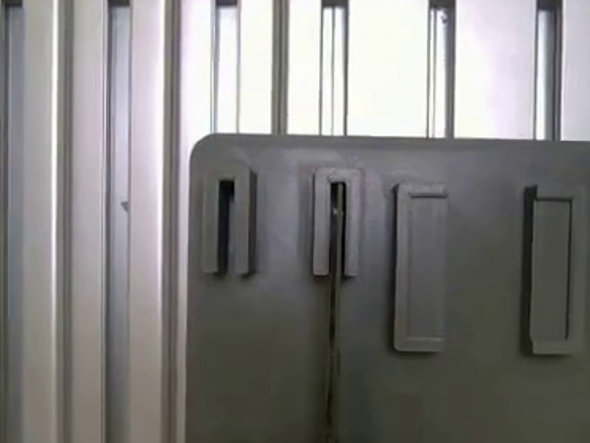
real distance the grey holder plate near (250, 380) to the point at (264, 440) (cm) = 2.2
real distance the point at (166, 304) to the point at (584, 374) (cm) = 15.4
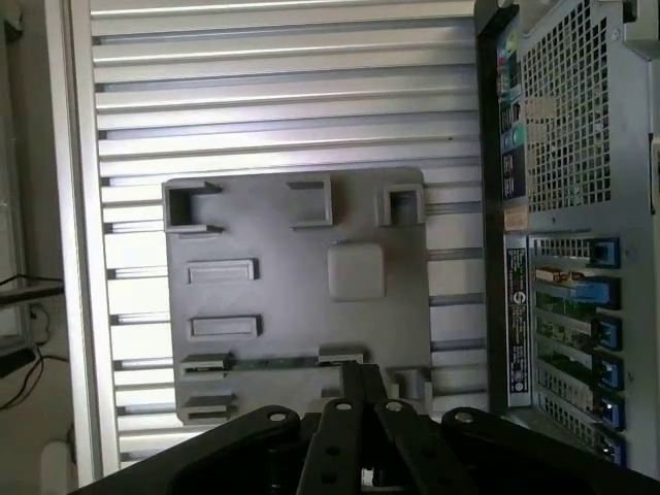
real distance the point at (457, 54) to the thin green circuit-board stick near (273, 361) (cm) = 30.4
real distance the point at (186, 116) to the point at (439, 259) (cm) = 25.1
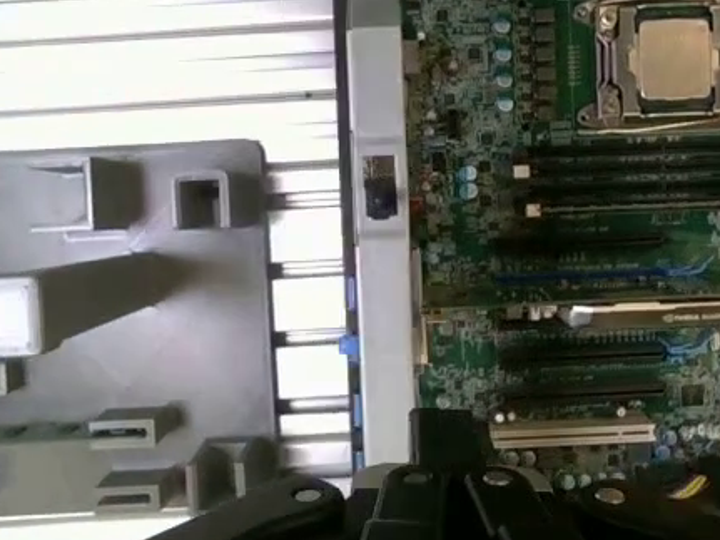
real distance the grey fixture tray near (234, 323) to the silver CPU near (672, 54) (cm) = 28.1
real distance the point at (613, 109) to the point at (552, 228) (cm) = 7.1
